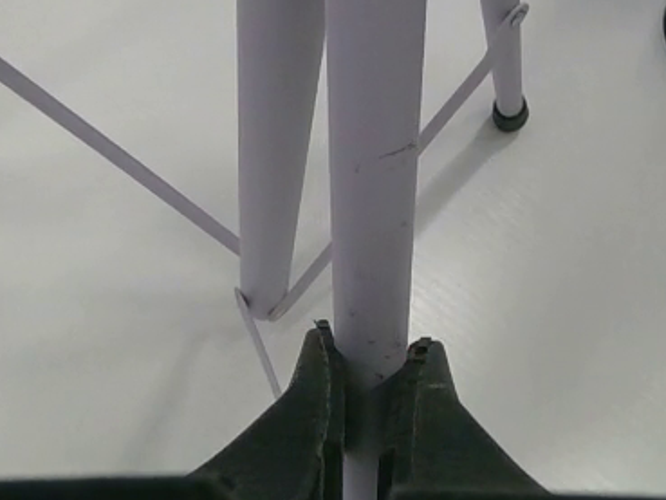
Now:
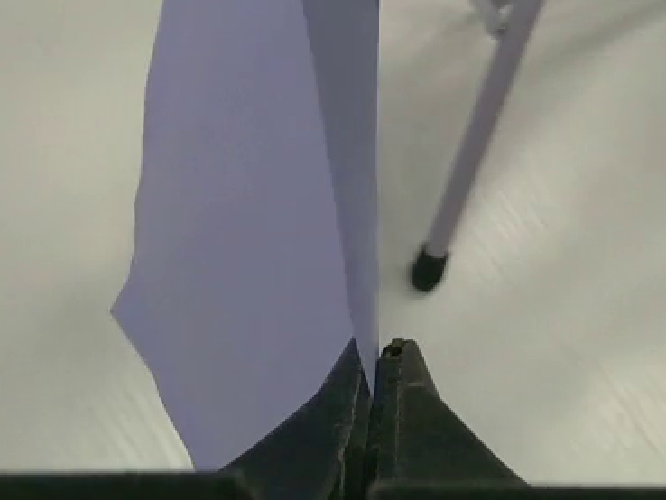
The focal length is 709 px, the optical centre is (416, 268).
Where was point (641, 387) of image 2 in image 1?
out of view
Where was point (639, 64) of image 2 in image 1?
[576, 448]
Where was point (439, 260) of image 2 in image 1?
out of view
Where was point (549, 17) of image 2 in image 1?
hidden
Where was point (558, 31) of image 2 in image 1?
hidden
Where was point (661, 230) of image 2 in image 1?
out of view
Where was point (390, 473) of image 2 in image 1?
on the gripper
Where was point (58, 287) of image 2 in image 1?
out of view
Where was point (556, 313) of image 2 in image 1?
out of view
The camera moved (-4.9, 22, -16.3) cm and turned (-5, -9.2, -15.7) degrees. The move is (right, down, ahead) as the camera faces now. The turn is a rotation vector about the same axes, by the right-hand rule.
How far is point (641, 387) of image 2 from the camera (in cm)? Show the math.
Match in image 1: out of view, so can't triangulate
Depth ≈ 42.1 cm
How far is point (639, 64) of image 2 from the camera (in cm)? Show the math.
Match in image 1: (576, 448)
Lens distortion: small
Without the rotation = (576, 448) rotated by (5, 9.2, 15.7) degrees = (646, 443)
Shift in y = 443 − 64 = 379 px
Pixels from centre = 443 − 268 = 175 px
Depth = (focal length × move down − pixels from centre × move ahead) ÷ shift = (709 × 22 − 175 × (-16.3)) ÷ 379 = (15598 − (-2852.5)) ÷ 379 = 18450.5 ÷ 379 = 48.7 cm
